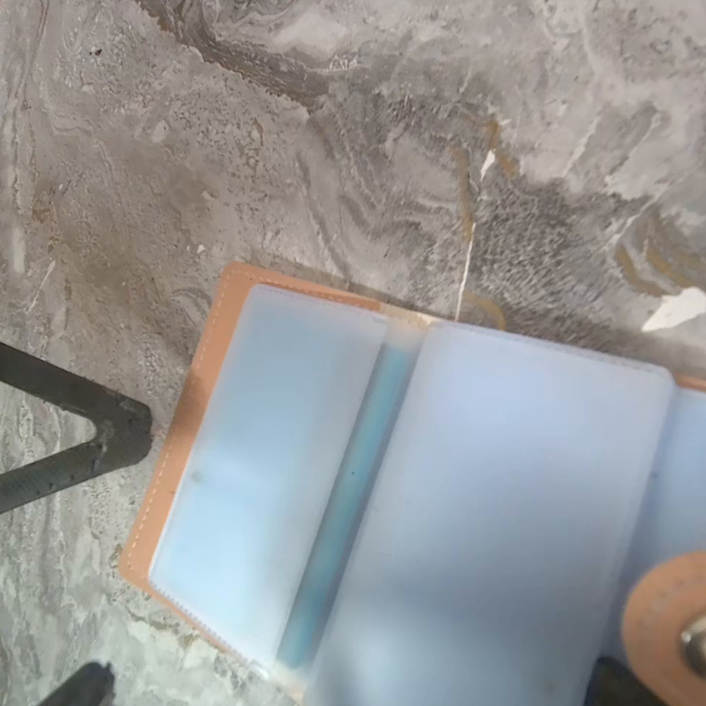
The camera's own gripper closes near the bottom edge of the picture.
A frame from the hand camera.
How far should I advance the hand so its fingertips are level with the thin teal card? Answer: 40 mm
